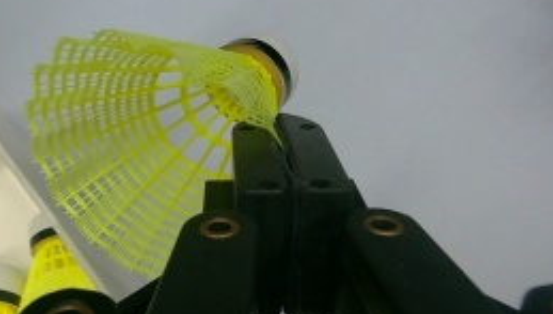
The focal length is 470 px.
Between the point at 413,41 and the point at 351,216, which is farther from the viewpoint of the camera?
the point at 413,41

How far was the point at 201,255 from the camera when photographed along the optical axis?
0.233 ft

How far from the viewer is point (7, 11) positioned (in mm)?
309

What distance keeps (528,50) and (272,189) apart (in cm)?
32.5

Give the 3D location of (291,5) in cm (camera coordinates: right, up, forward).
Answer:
(1.0, 10.8, 33.7)

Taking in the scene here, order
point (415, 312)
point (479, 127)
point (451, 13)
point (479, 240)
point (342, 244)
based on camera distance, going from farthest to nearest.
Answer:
point (451, 13)
point (479, 127)
point (479, 240)
point (342, 244)
point (415, 312)

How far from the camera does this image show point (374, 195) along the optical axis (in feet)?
0.982

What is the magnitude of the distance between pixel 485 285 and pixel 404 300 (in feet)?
0.852

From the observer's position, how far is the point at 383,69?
1.080 feet

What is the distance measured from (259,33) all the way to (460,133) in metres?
0.152

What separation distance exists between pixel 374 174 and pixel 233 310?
0.253 metres

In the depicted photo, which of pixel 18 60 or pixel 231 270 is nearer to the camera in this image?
pixel 231 270

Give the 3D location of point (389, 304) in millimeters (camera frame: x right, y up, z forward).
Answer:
(15, -20, 64)

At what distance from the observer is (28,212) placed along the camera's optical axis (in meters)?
0.267

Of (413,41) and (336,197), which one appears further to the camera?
(413,41)

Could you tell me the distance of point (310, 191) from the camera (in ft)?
0.286

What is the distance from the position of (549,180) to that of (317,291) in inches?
11.27

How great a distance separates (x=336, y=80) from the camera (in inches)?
12.68

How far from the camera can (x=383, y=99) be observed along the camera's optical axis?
32.2 cm

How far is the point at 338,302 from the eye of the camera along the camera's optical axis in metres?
0.086

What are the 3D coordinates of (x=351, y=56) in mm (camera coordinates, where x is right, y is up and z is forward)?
(51, 69, 329)

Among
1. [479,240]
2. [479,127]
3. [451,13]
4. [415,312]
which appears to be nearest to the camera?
[415,312]

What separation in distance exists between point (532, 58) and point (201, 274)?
350 millimetres
